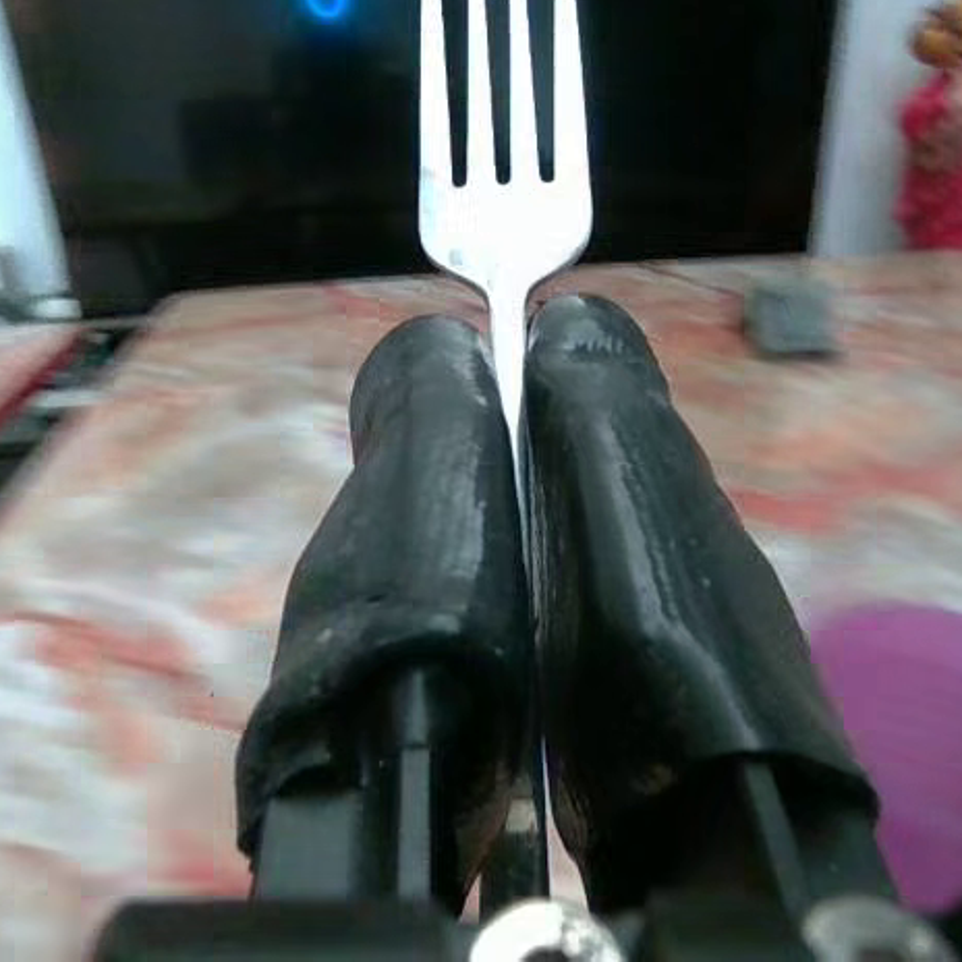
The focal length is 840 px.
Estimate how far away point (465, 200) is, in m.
0.112
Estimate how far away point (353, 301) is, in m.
0.899
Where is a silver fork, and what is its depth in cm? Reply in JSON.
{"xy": [504, 237], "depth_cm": 11.0}
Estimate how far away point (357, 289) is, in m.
0.937
